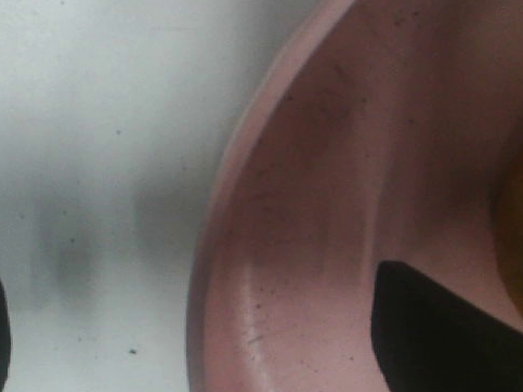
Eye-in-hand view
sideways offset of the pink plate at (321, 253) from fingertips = 3.4 centimeters right
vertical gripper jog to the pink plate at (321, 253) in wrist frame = 0.6 centimeters up
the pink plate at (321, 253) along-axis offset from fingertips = 1.3 centimeters
